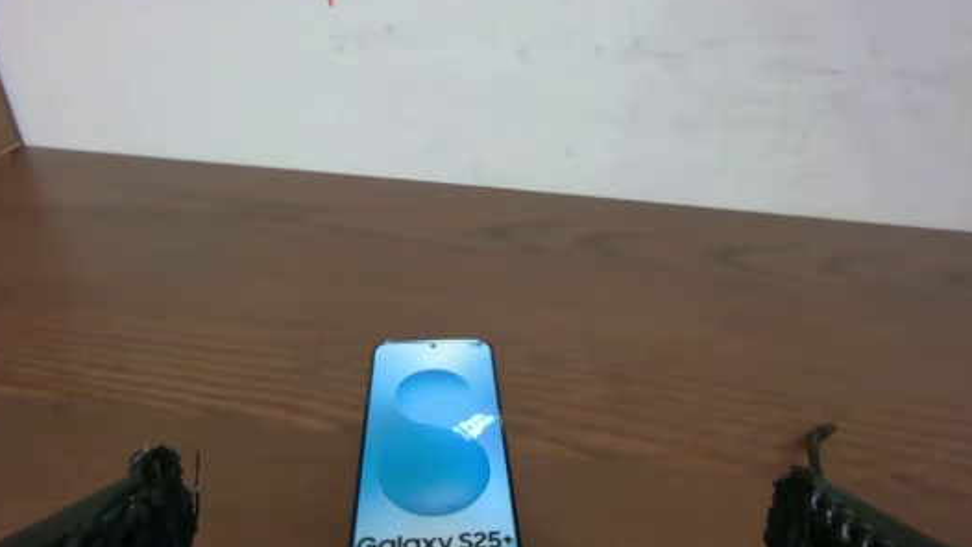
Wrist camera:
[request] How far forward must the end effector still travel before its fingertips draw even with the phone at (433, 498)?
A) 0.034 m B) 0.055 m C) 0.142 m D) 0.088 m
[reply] C)
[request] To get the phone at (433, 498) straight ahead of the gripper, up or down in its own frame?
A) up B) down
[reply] B)
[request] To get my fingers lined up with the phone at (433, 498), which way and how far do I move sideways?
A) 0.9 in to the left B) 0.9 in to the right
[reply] A)
